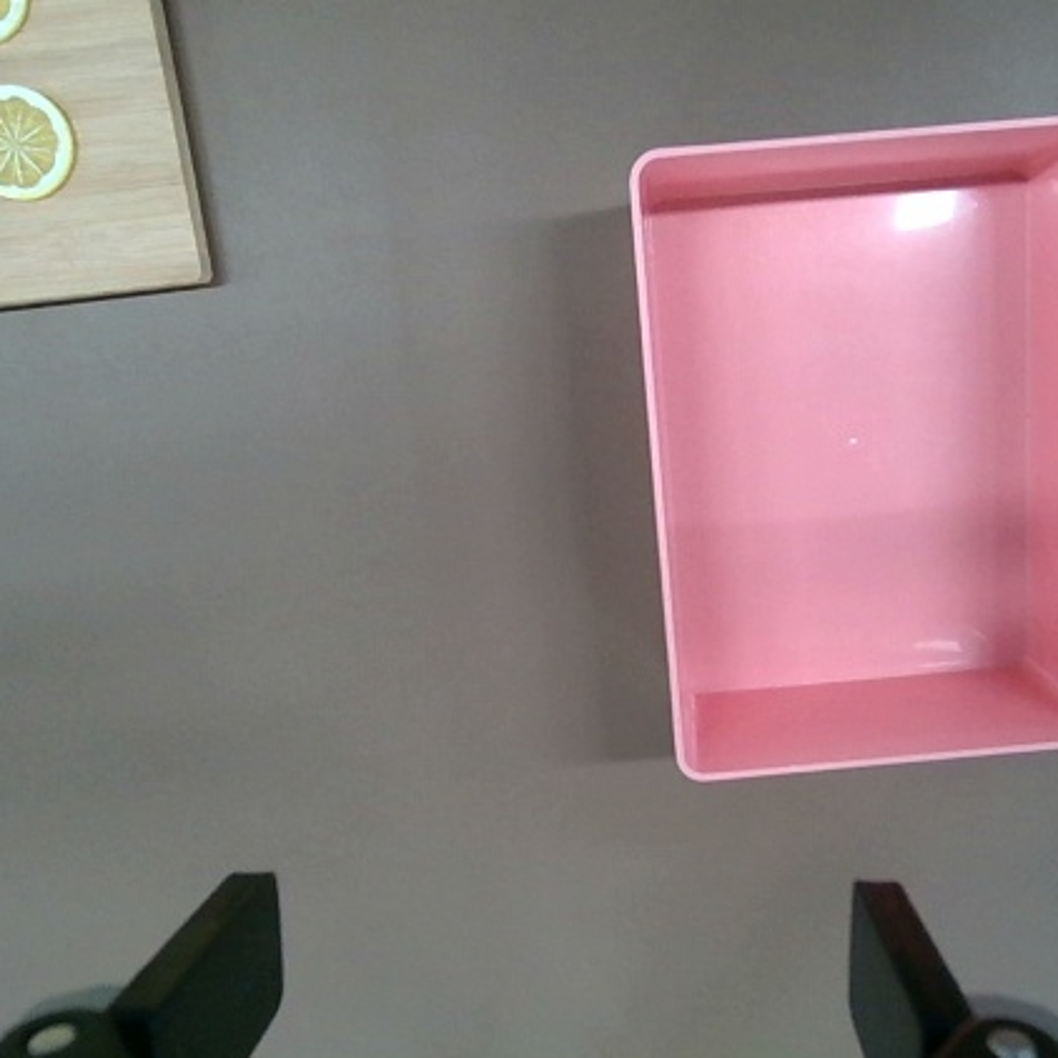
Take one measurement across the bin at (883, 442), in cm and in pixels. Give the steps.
Actual span ≈ 32.3 cm
Edges: (880, 133), (929, 758)
Apparent span = √((929 − 880)² + (758 − 133)²) = 627 px
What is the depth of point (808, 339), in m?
0.570
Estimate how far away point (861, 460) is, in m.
0.586
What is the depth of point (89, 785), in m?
0.623
